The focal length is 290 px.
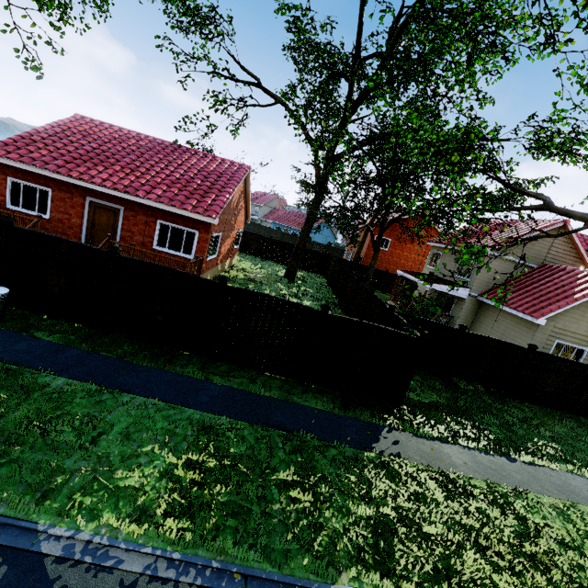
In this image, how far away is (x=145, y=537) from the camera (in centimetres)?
420

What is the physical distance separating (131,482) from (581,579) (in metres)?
8.34

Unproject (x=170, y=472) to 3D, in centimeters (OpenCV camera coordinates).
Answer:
(-218, 315, 519)

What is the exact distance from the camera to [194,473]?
529 centimetres

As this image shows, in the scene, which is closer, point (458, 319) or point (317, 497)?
point (317, 497)

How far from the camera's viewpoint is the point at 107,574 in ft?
12.2

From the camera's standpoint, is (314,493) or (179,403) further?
(179,403)

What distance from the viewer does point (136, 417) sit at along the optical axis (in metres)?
6.10

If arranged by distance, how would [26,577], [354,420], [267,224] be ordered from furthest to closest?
[267,224] > [354,420] > [26,577]

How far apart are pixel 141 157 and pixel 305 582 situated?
1799cm

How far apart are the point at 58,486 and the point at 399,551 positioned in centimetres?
554

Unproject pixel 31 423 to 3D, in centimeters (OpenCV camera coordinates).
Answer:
(-474, 233, 532)

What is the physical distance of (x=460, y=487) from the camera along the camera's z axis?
6812 millimetres

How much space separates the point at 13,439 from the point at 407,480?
763 cm

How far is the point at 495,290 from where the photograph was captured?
1989cm

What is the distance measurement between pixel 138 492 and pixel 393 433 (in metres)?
6.24

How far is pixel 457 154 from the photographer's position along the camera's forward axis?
23.1 ft

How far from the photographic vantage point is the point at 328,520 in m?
5.18

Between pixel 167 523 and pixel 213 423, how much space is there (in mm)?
2196

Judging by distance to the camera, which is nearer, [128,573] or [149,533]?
[128,573]

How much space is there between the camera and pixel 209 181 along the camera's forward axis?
608 inches

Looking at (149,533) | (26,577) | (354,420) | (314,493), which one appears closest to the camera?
(26,577)

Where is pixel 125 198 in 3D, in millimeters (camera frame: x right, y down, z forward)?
(-7952, -4485, 13867)
